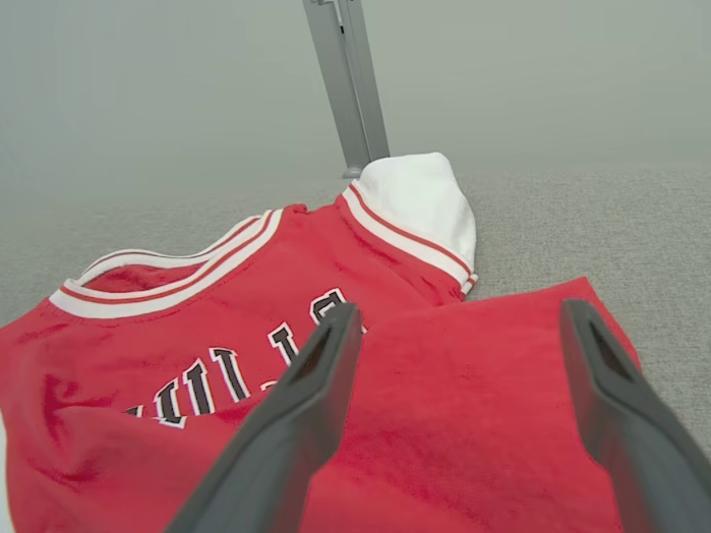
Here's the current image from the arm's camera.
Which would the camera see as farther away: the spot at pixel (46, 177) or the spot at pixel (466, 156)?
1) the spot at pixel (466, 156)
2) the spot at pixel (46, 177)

2

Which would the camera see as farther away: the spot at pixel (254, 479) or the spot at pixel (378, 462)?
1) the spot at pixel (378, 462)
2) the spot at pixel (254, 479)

1

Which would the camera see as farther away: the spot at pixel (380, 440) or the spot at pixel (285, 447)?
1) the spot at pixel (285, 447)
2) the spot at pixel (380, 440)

2

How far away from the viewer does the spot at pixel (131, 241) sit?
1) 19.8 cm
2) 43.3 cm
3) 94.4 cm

2

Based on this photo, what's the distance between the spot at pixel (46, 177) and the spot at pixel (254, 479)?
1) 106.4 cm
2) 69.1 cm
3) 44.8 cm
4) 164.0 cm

1

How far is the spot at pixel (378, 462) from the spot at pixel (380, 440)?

0.8 cm

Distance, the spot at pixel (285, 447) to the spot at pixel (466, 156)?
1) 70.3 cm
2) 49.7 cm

1

